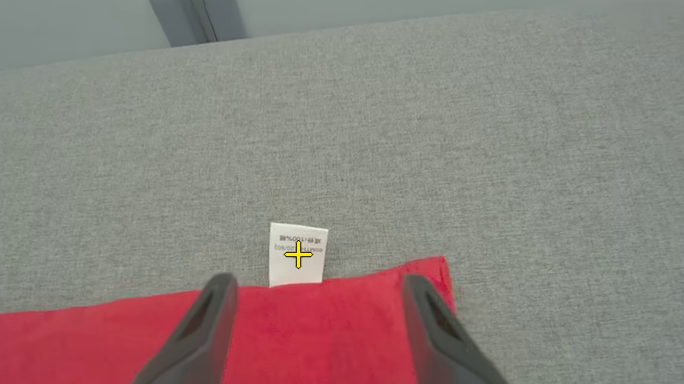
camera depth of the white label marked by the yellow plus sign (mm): 194
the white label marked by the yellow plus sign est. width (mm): 27
